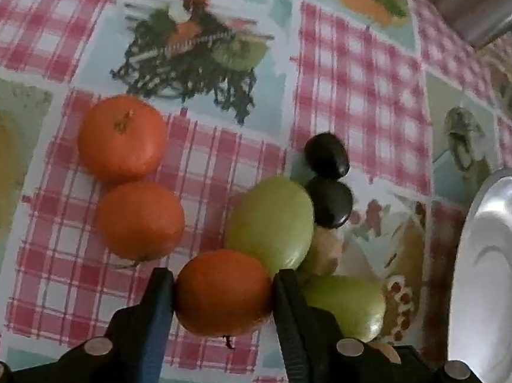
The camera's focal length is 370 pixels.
If the wide shiny steel basin located at [508, 271] slid sideways at a constant speed, which way, left or right, would get it out of the photo sooner? -> right
Relative to the wide shiny steel basin located at [508, 271], is the camera's pointing error a rightward one? -> no
